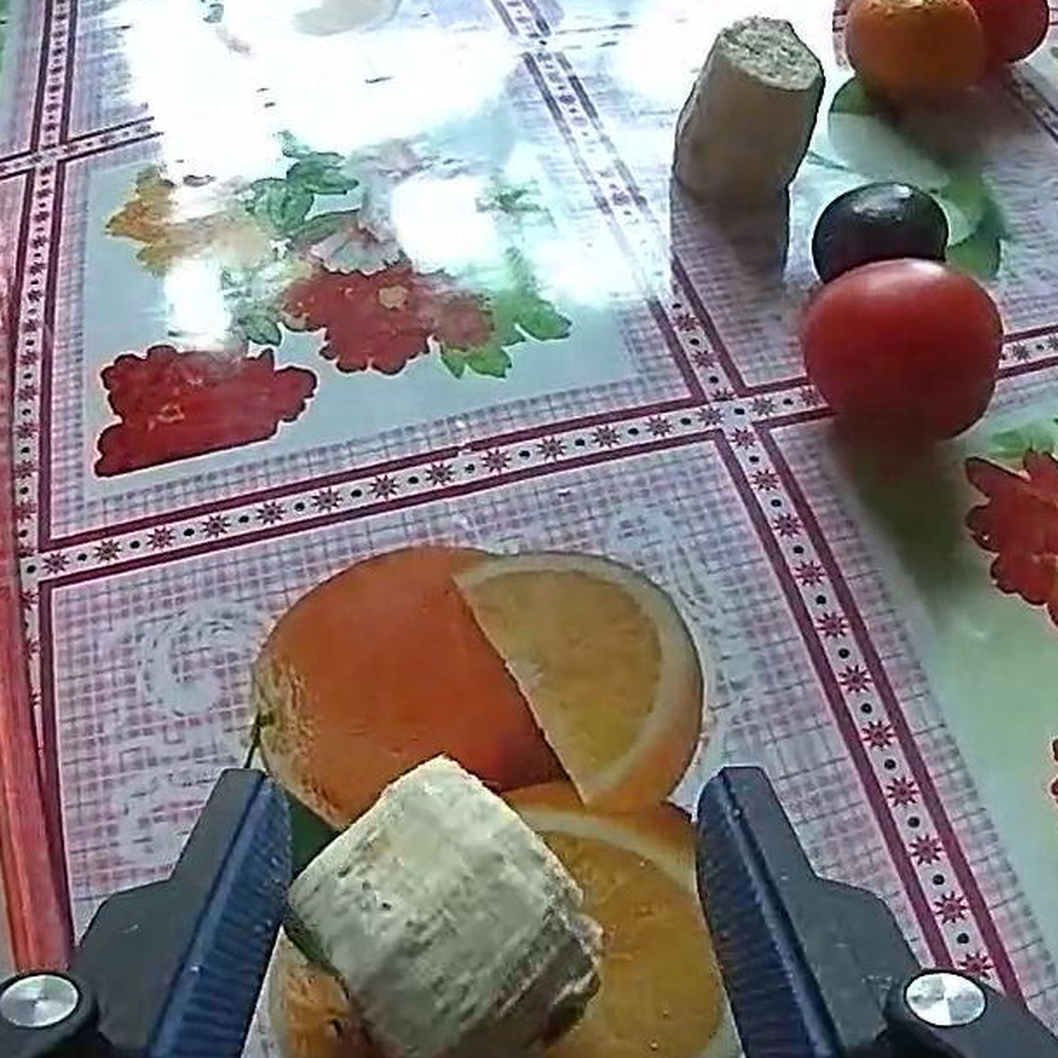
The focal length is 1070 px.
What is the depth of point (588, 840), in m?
0.141
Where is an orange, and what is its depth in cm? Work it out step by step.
Position in the image: (587, 637)
Edge pixels: (525, 703), (679, 613)
Apparent size = sqrt((679 - 525)**2 + (703 - 613)**2) = 178 px
Physical size ~ 2.7 cm
Distance from the camera = focal length * physical size / apparent size = 1070 * 2.7 / 178 = 16.2 cm
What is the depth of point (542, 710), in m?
0.152
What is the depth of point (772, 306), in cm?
19.7
